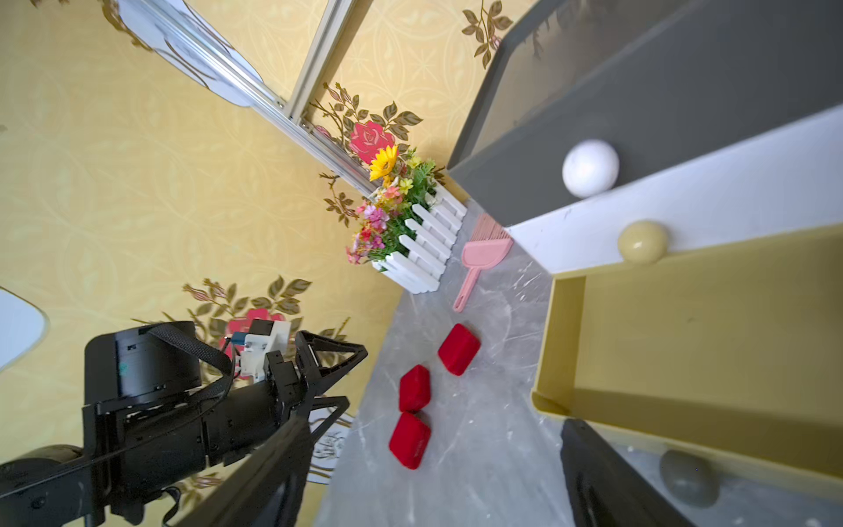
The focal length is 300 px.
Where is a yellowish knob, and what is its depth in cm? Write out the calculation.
Position in the image: (645, 240)
Endpoints: (643, 221), (643, 263)
Span in the image = 263 − 221 = 42 px
True span ≈ 2.6 cm
Distance = focal length × true span / span in the image = 300 × 2.6 / 42 = 18.6 cm
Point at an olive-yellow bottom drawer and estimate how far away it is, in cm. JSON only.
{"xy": [692, 350], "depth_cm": 23.4}
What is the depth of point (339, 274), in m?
0.722
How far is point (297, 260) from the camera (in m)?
0.668
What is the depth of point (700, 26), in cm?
11.4
